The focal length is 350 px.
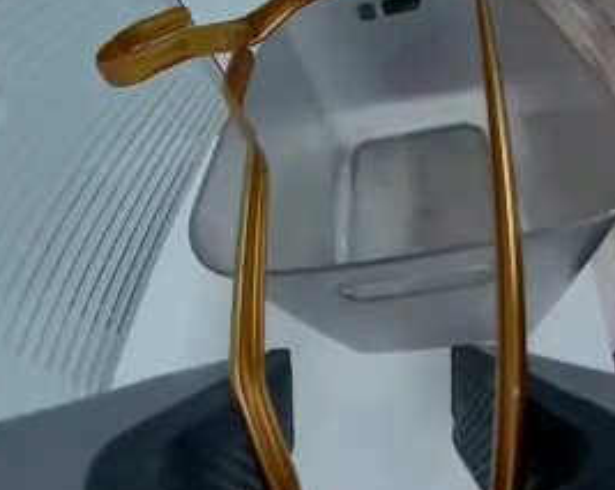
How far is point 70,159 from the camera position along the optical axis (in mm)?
455

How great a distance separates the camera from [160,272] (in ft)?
1.912

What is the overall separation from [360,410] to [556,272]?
0.854 feet

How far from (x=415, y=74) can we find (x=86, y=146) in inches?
19.67

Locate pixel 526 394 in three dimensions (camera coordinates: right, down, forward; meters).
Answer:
(0.045, 0.034, 0.064)

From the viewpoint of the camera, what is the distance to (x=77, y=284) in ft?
1.550

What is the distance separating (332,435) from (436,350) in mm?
141

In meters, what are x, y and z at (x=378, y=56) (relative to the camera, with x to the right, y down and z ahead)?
(0.092, -0.258, 0.421)

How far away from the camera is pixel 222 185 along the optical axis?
0.241m

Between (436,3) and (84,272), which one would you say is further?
(84,272)

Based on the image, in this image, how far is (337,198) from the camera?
18.96 inches

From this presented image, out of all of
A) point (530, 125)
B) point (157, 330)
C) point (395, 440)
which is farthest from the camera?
point (157, 330)

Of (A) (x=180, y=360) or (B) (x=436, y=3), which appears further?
(A) (x=180, y=360)

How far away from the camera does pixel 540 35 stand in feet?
0.689

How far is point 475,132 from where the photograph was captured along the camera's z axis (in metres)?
0.461

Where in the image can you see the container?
(413, 281)

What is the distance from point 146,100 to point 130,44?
523mm

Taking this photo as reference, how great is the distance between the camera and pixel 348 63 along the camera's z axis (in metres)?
0.435
